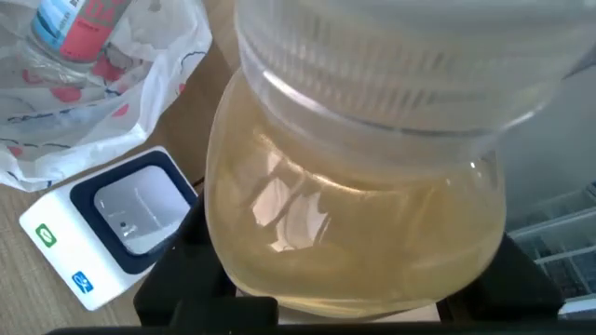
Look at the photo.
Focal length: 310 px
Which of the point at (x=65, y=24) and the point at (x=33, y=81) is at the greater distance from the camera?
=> The point at (x=33, y=81).
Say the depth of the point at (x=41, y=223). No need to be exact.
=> 0.25 meters.
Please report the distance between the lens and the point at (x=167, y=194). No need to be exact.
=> 0.31 meters.
